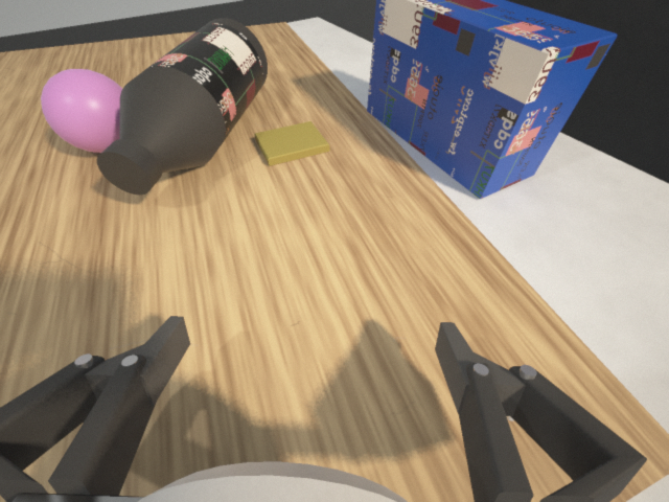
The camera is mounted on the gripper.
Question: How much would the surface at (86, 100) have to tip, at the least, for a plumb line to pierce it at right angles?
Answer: about 52°

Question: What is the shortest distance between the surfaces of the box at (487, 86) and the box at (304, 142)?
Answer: about 5.9 cm

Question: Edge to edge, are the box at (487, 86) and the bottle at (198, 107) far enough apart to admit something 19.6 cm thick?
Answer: no

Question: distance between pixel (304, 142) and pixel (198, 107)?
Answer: about 8.1 cm

